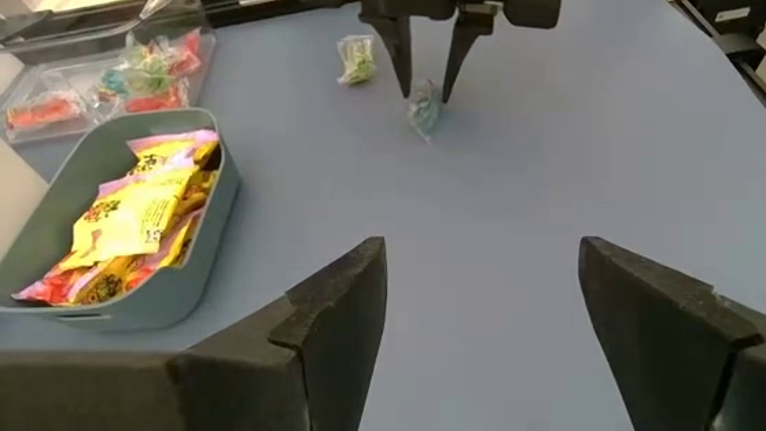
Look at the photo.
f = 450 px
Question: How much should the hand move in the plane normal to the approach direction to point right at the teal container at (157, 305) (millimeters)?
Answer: left 182 / down 101

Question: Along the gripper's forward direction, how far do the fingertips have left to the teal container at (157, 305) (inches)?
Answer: 5.0

